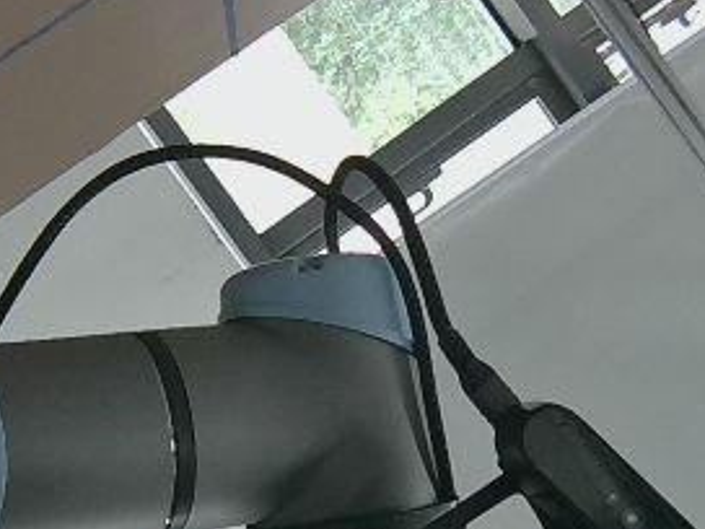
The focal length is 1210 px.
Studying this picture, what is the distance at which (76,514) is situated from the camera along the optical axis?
1.339 ft

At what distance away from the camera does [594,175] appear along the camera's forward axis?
107.58 inches

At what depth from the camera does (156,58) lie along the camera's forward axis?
4.023 feet

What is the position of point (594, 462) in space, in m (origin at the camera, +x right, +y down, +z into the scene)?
(0.077, 0.063, 0.377)

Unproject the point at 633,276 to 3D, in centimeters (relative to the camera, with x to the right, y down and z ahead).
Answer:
(63.4, 2.6, 270.7)

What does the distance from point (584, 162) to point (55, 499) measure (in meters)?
2.433

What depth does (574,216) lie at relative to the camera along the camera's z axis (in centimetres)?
271.6

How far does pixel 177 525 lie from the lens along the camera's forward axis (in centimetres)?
43.7

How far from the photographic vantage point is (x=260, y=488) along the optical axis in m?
0.446

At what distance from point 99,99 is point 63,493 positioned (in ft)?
2.856

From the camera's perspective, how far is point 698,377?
105.74 inches

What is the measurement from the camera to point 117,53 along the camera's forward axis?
113.8cm

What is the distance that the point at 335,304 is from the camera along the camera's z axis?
485mm

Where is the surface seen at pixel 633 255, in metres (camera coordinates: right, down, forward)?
(0.634, -0.020, 2.713)
